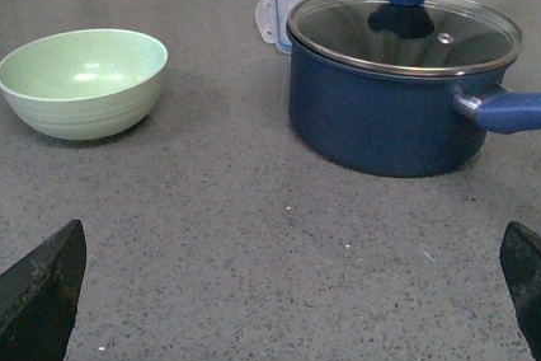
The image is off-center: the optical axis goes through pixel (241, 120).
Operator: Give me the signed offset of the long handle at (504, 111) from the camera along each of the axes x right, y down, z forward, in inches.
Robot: [6.0, -0.2, 11.6]
